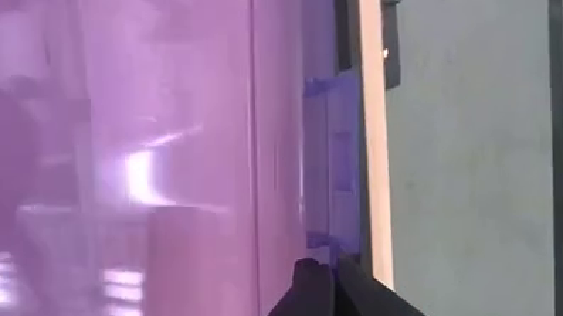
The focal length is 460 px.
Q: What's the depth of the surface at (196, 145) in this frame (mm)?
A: 198
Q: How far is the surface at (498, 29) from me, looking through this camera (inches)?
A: 57.4
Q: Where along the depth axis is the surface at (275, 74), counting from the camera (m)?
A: 0.214
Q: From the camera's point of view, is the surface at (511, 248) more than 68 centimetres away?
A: Yes
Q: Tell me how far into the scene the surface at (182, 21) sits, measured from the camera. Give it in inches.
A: 7.7
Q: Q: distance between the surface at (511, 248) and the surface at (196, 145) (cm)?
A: 153.0
